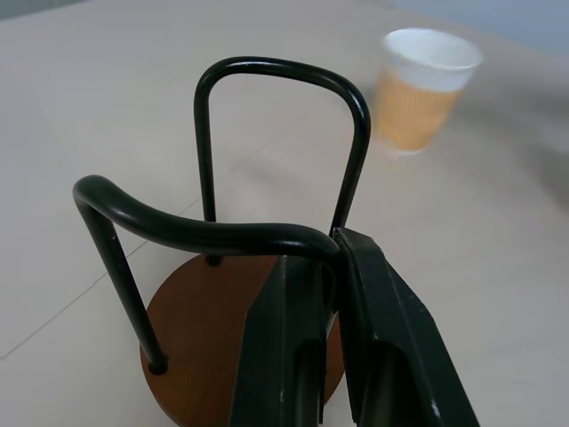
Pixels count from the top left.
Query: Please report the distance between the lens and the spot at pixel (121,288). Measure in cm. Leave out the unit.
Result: 10.6
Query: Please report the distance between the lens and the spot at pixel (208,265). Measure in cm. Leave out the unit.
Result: 19.5
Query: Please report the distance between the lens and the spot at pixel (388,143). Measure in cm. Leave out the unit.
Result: 32.3
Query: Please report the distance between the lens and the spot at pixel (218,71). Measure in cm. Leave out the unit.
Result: 11.1
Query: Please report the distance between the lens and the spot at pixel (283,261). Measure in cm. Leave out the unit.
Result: 7.6
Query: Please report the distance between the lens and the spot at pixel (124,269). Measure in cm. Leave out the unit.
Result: 10.2
